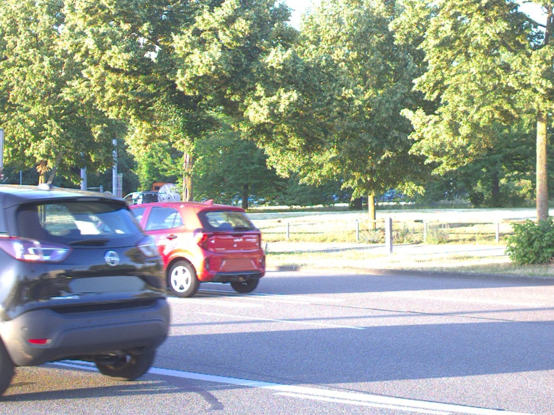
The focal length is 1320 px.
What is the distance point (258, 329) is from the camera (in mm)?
15386

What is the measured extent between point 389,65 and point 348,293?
57.6 ft

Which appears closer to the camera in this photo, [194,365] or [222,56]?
[194,365]

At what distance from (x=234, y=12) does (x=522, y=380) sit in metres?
21.8

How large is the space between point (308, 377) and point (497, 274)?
47.1ft

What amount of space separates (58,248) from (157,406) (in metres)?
1.39

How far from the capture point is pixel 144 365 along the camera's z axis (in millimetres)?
10361

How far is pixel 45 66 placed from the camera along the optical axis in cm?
4358

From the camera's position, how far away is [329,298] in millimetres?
20355

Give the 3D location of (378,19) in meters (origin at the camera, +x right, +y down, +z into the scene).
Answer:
(2.95, -5.41, 38.30)

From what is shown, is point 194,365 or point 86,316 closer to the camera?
point 86,316

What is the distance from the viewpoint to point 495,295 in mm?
21164

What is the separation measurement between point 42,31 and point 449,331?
30.8m

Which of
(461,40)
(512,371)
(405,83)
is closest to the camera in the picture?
(512,371)

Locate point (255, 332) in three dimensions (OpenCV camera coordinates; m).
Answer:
(-0.24, 1.40, 14.84)

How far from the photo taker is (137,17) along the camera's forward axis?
3240cm

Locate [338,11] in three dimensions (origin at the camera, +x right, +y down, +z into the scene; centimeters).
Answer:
(187, -587, 3990)

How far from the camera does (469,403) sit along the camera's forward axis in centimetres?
986

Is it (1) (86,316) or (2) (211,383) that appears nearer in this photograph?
(1) (86,316)

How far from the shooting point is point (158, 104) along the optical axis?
3435cm

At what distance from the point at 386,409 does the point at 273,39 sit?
79.6 feet

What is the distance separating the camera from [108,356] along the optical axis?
30.1ft

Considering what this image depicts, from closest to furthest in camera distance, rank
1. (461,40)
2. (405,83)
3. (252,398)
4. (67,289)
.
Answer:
1. (67,289)
2. (252,398)
3. (461,40)
4. (405,83)
